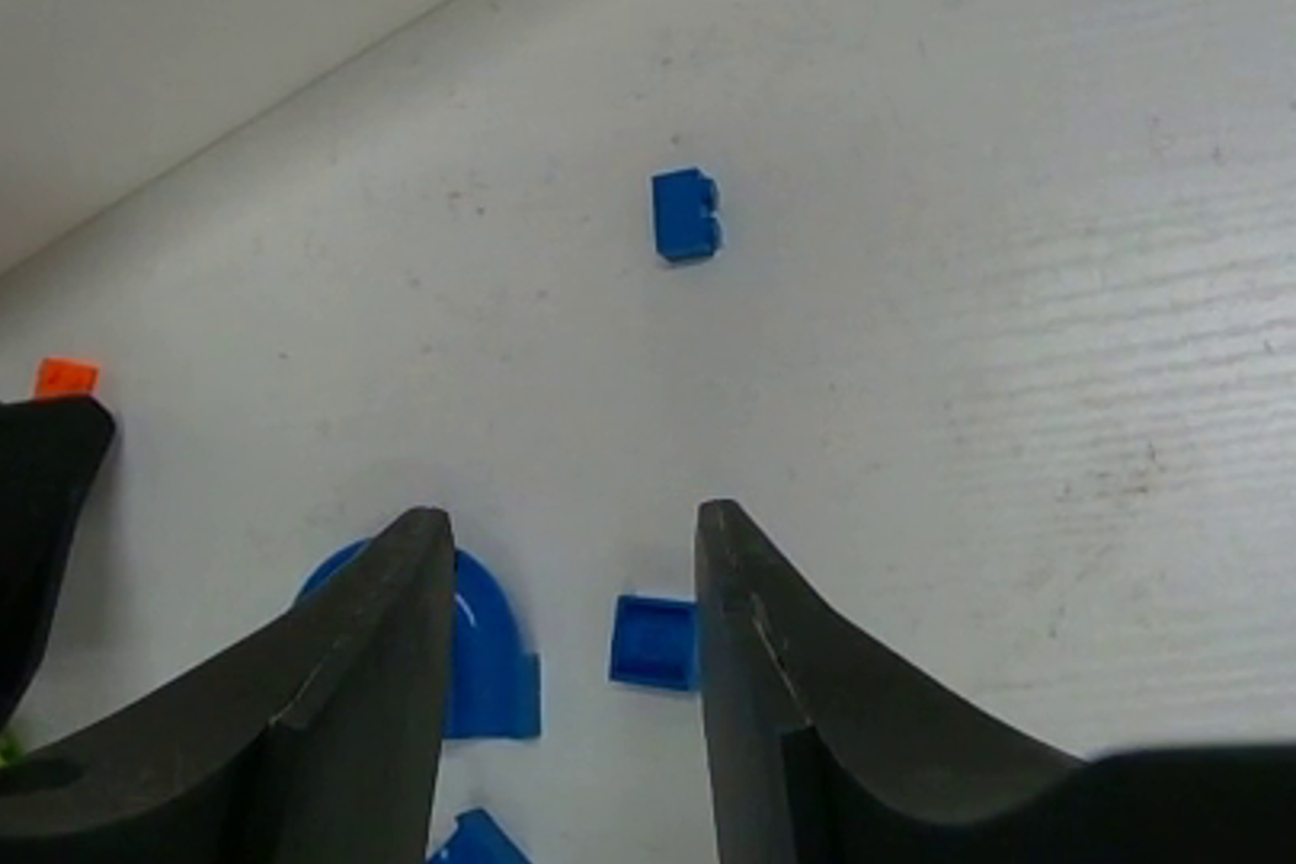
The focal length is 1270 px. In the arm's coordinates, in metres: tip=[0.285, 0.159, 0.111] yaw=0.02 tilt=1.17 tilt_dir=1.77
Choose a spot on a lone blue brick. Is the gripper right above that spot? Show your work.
Lone blue brick: pixel (683, 216)
Going straight down, the gripper lands at: (787, 591)
Error right in the image ≈ -0.015 m
Error up in the image ≈ 0.071 m
Image right, in the arm's axes = (cos(yaw), sin(yaw)) = (cos(0.02), sin(0.02)) = (1.000, 0.020)
Image up, in the arm's axes = (-sin(yaw), cos(yaw)) = (-0.020, 1.000)
Move = error right · image right + error up · image up = -0.015 · (1.000, 0.020) + 0.071 · (-0.020, 1.000) = (-0.016, 0.071) m
Goal = tip + move = (0.285, 0.159) + (-0.016, 0.071) = (0.269, 0.230) m
Length of the move = √((-0.016)² + 0.071²) = 0.073 m
Lined up (within 0.02 m)? 0.073 ≥ 0.02, so no
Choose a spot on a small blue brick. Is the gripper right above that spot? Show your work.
Small blue brick: pixel (651, 641)
Going straight down, the gripper lands at: (787, 591)
Error right in the image ≈ -0.024 m
Error up in the image ≈ -0.009 m
Image right, in the arm's axes = (cos(yaw), sin(yaw)) = (cos(0.02), sin(0.02)) = (1.000, 0.020)
Image up, in the arm's axes = (-sin(yaw), cos(yaw)) = (-0.020, 1.000)
Move = error right · image right + error up · image up = -0.024 · (1.000, 0.020) + (-0.009) · (-0.020, 1.000) = (-0.024, -0.009) m
Goal = tip + move = (0.285, 0.159) + (-0.024, -0.009) = (0.261, 0.150) m
Length of the move = √((-0.024)² + (-0.009)²) = 0.026 m
Lined up (within 0.02 m)? 0.026 ≥ 0.02, so no
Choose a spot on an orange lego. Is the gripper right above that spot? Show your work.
Orange lego: pixel (72, 376)
Going straight down, the gripper lands at: (787, 591)
Error right in the image ≈ -0.172 m
Error up in the image ≈ 0.057 m
Image right, in the arm's axes = (cos(yaw), sin(yaw)) = (cos(0.02), sin(0.02)) = (1.000, 0.020)
Image up, in the arm's axes = (-sin(yaw), cos(yaw)) = (-0.020, 1.000)
Move = error right · image right + error up · image up = -0.172 · (1.000, 0.020) + 0.057 · (-0.020, 1.000) = (-0.173, 0.054) m
Goal = tip + move = (0.285, 0.159) + (-0.173, 0.054) = (0.112, 0.213) m
Length of the move = √((-0.173)² + 0.054²) = 0.181 m
Lined up (within 0.02 m)? 0.181 ≥ 0.02, so no
